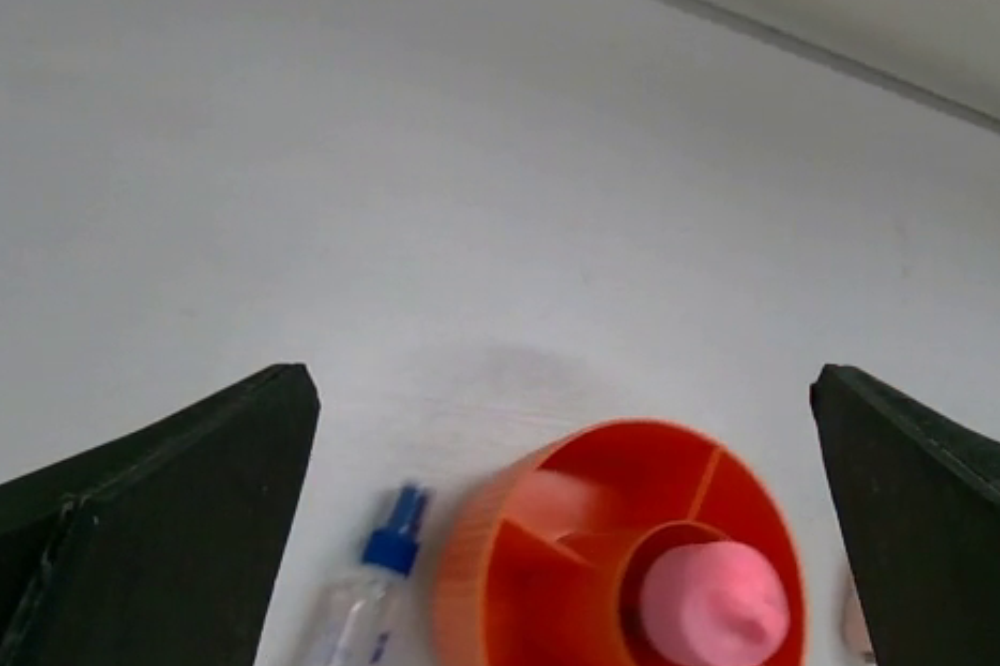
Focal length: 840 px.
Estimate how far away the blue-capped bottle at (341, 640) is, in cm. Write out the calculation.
Physical span ≈ 3.5 cm
Endpoints: (311, 628), (386, 659)
Span in the image = √((386 − 311)² + (659 − 628)²) = 81 px
Distance = focal length × physical span ÷ span in the image = 840 × 3.5 ÷ 81 = 36.3 cm
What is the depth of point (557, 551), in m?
0.317
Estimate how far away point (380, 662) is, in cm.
36.3
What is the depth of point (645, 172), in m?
0.510
